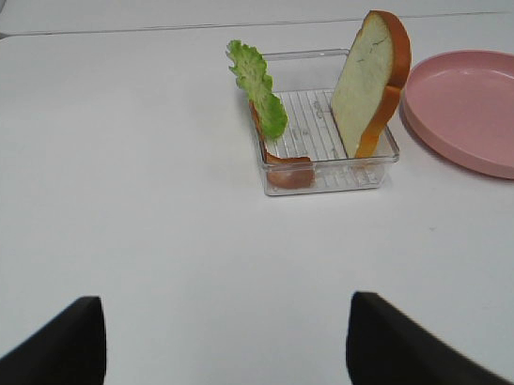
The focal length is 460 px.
gripper advance to level with the lettuce = 41.8 centimetres
the lettuce in-plane end effector correction = 3.9 centimetres to the right, 2.0 centimetres up
